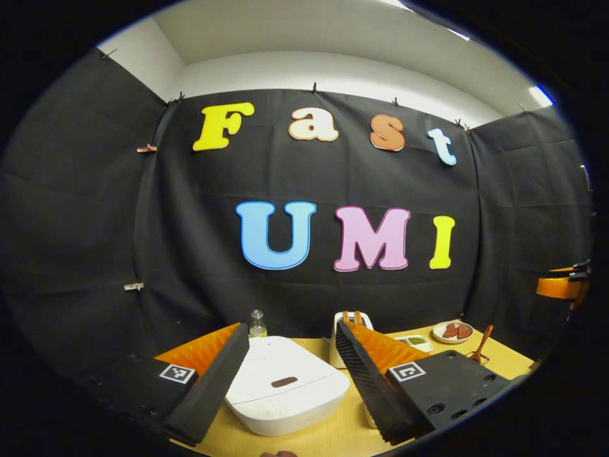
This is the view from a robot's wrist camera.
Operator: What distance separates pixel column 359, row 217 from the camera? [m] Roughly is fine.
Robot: Pixel column 359, row 217 sits about 0.83 m away.
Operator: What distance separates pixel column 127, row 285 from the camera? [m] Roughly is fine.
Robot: Pixel column 127, row 285 sits about 0.59 m away.
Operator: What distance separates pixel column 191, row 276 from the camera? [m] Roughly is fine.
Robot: Pixel column 191, row 276 sits about 0.76 m away.
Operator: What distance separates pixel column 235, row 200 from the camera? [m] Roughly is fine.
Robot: Pixel column 235, row 200 sits about 0.80 m away.
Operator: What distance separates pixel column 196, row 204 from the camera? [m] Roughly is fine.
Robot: Pixel column 196, row 204 sits about 0.78 m away.
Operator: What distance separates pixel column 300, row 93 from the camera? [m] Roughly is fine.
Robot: Pixel column 300, row 93 sits about 0.86 m away.
